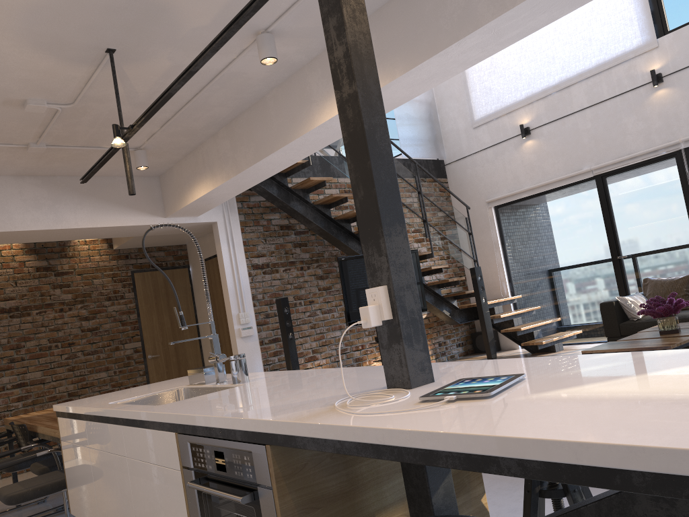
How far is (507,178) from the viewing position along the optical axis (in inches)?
325

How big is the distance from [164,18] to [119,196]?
3.09 m

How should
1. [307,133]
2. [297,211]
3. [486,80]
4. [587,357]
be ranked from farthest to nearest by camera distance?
[486,80] → [297,211] → [307,133] → [587,357]

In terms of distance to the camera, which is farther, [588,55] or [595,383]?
[588,55]

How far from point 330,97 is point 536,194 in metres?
4.84

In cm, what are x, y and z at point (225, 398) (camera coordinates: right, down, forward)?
(-45, 49, 224)

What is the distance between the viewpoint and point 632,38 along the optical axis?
22.2 ft

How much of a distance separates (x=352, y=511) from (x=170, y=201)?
4924 mm

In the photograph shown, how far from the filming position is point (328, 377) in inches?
92.0

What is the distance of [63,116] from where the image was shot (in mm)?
4282

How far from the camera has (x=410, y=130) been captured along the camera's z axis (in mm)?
8647

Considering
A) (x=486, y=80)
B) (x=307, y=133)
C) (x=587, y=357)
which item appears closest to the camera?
(x=587, y=357)

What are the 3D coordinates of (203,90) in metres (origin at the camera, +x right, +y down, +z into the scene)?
(-0.99, -1.25, 4.21)

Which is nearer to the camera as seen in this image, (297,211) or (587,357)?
(587,357)

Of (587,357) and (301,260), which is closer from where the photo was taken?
(587,357)

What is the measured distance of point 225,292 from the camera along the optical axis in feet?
21.6

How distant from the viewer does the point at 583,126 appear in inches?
289

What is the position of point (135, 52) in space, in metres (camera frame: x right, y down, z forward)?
(-1.24, -1.27, 3.53)

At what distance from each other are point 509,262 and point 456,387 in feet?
23.8

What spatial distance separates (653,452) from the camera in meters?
0.78

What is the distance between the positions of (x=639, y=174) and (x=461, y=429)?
22.4 feet

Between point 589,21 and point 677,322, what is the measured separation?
14.1 ft

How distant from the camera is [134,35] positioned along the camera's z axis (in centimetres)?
333
